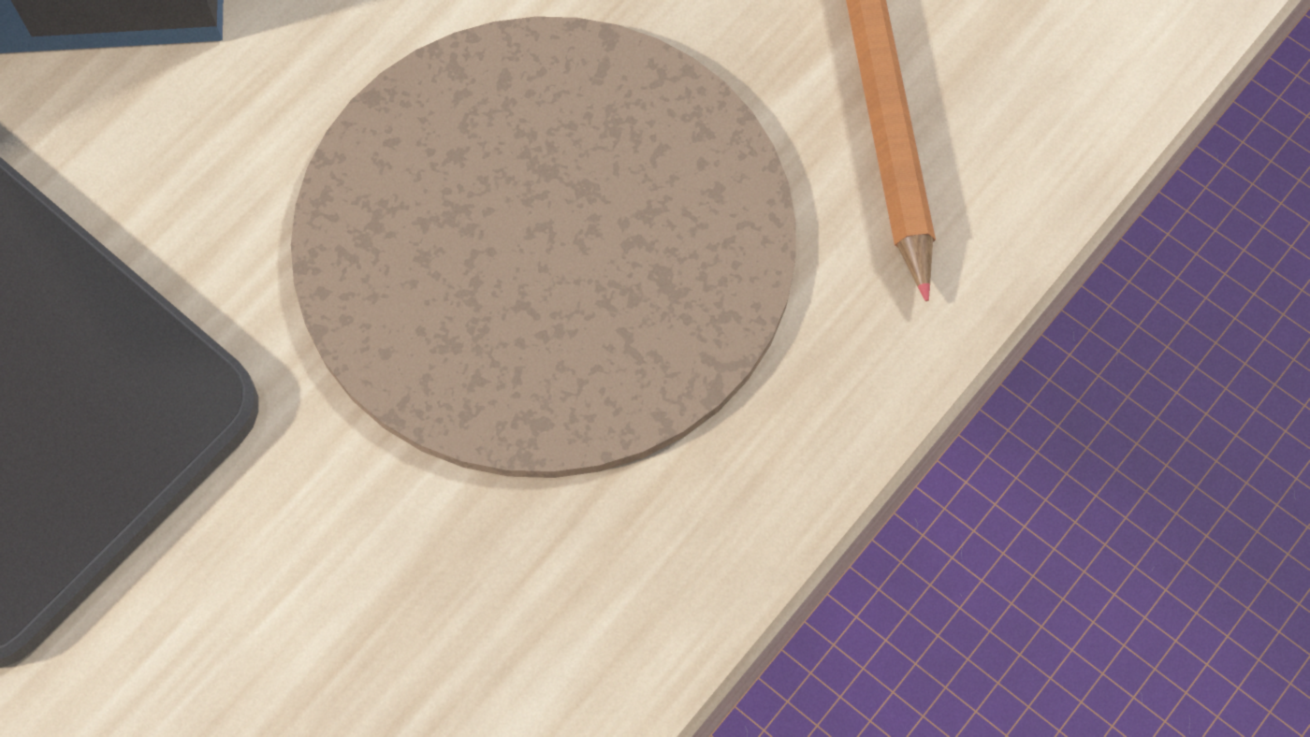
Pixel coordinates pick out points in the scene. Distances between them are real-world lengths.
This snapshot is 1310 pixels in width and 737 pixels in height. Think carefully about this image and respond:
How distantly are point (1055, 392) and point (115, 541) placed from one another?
1004 mm

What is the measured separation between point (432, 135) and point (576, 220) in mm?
37

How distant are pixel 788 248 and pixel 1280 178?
1059 millimetres

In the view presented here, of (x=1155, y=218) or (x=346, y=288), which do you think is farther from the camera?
(x=1155, y=218)

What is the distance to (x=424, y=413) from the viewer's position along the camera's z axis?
0.37 metres

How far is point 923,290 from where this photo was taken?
0.38 meters

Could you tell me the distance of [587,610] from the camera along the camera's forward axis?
1.182 ft

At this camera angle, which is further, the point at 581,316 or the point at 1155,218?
the point at 1155,218

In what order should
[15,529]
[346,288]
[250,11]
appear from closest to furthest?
1. [15,529]
2. [346,288]
3. [250,11]

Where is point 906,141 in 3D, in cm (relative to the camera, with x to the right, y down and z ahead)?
(5.3, -4.7, 39.0)

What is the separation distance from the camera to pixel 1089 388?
1286 millimetres

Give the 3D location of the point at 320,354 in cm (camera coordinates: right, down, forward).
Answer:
(-6.8, -0.3, 37.6)

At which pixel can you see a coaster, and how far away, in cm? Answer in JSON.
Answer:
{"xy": [544, 246], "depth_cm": 38.5}

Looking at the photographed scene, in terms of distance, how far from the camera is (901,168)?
0.39m

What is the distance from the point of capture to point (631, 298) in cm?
38.0

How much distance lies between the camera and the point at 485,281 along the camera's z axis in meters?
0.38

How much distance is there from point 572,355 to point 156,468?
0.08 meters

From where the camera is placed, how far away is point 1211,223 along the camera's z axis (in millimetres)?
1334
